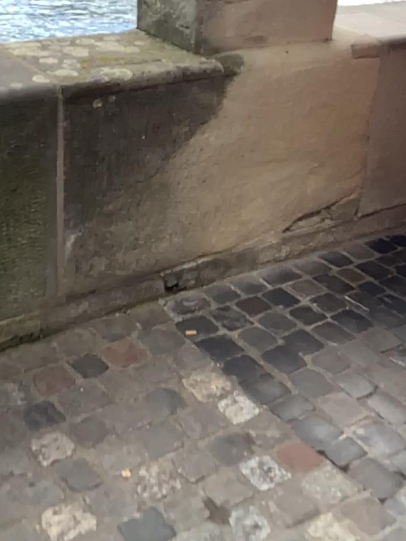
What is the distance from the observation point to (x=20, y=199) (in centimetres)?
220

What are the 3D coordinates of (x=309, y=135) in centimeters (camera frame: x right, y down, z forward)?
(32, -40, 266)

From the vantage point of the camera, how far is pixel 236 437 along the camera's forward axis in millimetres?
2072

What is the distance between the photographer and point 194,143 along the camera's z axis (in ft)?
7.97

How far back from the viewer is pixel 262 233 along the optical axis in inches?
107

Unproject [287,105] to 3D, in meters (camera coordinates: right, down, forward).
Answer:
(0.25, -0.48, 2.56)

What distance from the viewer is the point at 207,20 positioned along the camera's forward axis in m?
2.36

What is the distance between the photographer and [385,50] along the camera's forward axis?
270 centimetres

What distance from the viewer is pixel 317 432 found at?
2.10 meters

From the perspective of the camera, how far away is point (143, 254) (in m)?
2.50

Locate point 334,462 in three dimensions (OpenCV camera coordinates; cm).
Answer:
(29, 41, 201)

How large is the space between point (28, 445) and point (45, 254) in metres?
0.51

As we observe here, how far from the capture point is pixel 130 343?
237 cm
